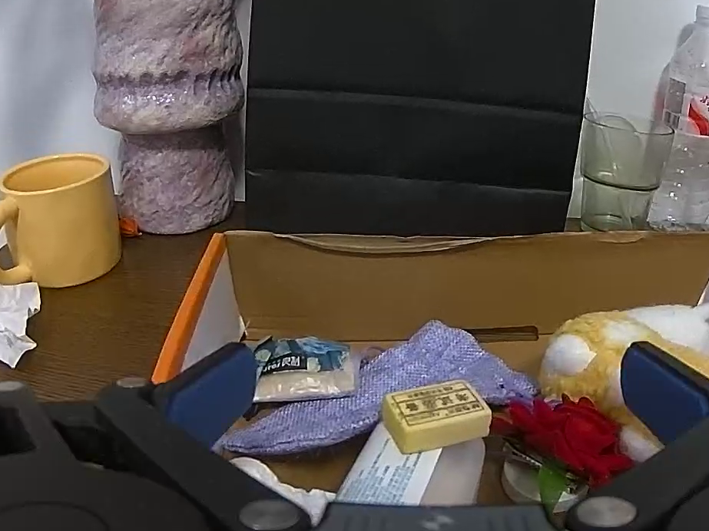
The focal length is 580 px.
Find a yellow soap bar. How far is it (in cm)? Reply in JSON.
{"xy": [437, 410], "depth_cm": 17.9}
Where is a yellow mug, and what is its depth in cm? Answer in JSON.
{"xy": [51, 222], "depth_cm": 33.3}
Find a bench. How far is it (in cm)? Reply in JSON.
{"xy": [82, 338], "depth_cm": 30.4}
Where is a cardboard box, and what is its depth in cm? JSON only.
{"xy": [474, 265], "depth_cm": 32.9}
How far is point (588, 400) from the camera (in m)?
0.23
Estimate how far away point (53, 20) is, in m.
0.48
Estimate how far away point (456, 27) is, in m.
0.40
